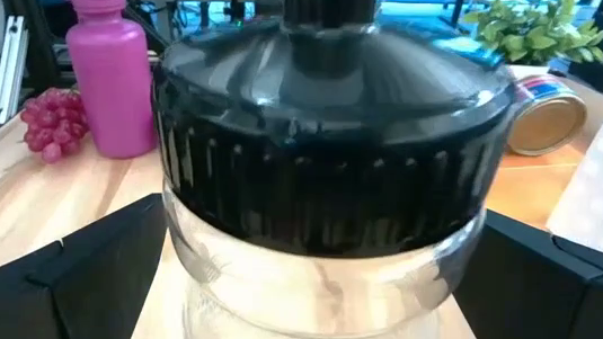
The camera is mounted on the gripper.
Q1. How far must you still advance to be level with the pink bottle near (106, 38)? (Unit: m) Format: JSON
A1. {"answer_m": 0.254}

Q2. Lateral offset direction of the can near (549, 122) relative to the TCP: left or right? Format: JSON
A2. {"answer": "right"}

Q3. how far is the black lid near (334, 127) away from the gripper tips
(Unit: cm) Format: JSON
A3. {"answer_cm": 6.0}

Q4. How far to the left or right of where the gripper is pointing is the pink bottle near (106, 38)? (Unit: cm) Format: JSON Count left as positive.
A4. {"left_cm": 16.0}

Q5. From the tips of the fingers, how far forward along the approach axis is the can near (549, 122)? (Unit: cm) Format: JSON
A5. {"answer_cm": 27.8}

